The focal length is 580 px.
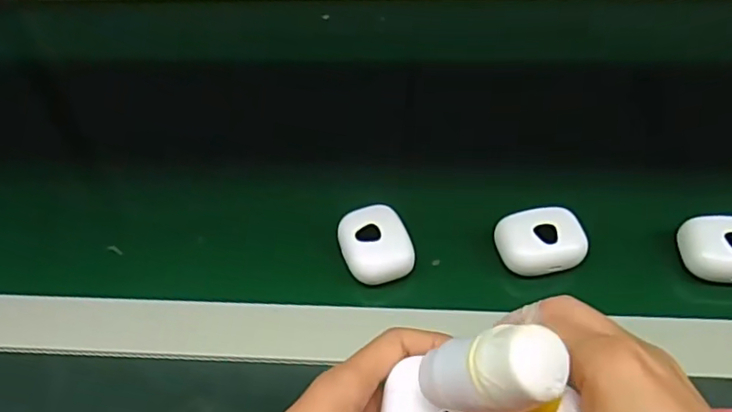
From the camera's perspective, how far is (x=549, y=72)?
37.41 inches

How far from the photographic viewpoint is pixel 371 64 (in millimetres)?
1019

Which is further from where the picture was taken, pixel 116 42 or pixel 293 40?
pixel 293 40

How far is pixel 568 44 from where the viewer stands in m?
0.92

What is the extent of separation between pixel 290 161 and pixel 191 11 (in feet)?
0.99

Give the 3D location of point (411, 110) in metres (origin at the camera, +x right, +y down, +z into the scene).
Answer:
(0.080, -0.169, 1.032)

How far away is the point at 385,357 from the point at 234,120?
819 mm

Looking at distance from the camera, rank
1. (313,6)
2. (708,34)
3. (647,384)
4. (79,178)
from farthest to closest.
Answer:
(313,6) > (79,178) > (708,34) > (647,384)

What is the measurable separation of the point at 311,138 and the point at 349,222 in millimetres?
646

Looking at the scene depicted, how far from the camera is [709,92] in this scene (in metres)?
0.83

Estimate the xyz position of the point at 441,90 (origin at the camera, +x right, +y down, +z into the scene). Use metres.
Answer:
(0.131, -0.201, 1.013)

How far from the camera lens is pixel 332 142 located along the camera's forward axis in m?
1.05

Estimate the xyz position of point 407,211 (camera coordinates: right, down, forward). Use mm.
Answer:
(76, 11, 1069)

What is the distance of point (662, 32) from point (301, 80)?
568 mm

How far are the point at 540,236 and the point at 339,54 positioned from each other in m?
0.70

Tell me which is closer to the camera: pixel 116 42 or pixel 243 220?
pixel 116 42

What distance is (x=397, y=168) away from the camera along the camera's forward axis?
1052 mm

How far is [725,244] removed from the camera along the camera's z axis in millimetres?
386

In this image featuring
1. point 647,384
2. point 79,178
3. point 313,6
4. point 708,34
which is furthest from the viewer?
point 313,6

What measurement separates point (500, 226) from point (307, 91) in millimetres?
681

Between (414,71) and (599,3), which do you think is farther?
(414,71)

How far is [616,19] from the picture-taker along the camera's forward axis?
0.86 m

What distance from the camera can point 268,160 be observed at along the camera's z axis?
104.5 centimetres
